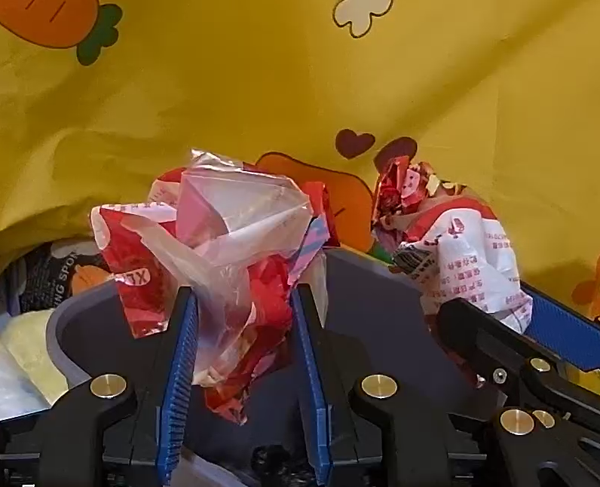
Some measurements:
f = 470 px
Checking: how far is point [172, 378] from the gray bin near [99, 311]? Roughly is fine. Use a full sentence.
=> From point [172, 378] to the gray bin near [99, 311] it is 18 cm.
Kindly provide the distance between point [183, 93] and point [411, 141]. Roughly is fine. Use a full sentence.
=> distance from point [183, 93] to point [411, 141] is roughly 25 cm
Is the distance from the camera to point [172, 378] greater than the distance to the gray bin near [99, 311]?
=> No
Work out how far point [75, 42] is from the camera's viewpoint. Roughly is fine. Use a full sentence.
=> In this image, the depth of point [75, 42] is roughly 37 cm.
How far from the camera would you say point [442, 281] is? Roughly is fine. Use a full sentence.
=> The camera is separated from point [442, 281] by 16 cm.
